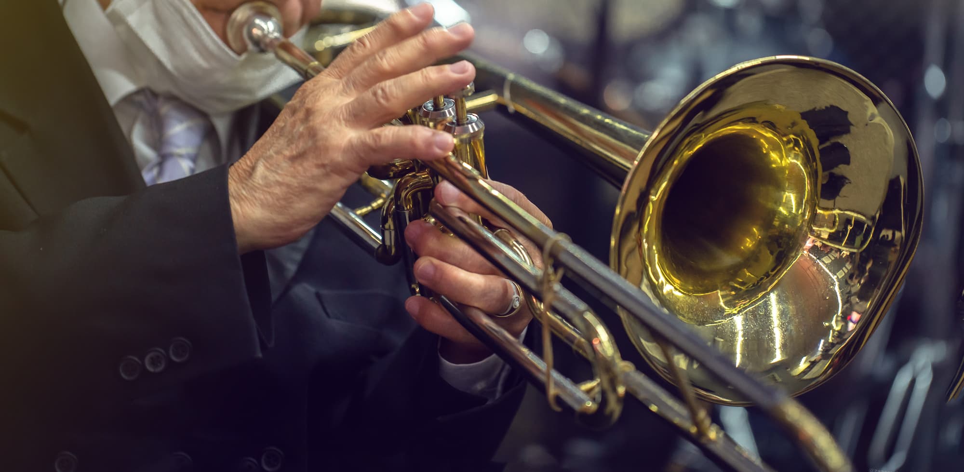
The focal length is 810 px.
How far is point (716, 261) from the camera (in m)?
0.531
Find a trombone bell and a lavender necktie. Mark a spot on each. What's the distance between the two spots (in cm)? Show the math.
Trombone bell: pixel (772, 221), depth ≈ 53.3 cm
Lavender necktie: pixel (173, 137), depth ≈ 66.4 cm
Difference in the image plane ≈ 44.8 cm
Depth difference = 66.4 − 53.3 = 13.1 cm
Total distance = √(difference in the image plane² + depth difference²) = √(44.8² + 13.1²) = 46.7 cm
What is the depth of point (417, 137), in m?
0.431
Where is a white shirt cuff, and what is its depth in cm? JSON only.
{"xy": [477, 375], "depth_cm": 60.9}
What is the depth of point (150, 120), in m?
0.688
